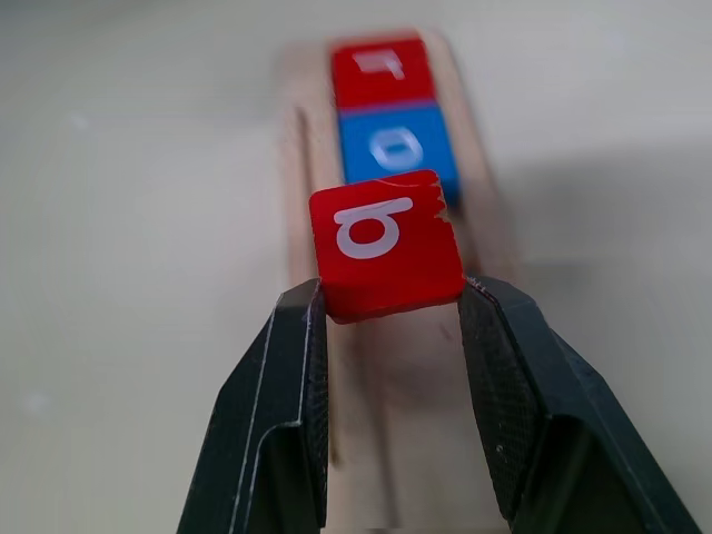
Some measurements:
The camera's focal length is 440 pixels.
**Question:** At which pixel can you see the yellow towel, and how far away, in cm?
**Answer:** yellow towel not visible

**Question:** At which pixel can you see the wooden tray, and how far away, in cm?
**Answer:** [292, 167], 13.7 cm

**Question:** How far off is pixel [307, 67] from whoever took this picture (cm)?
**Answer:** 15.3

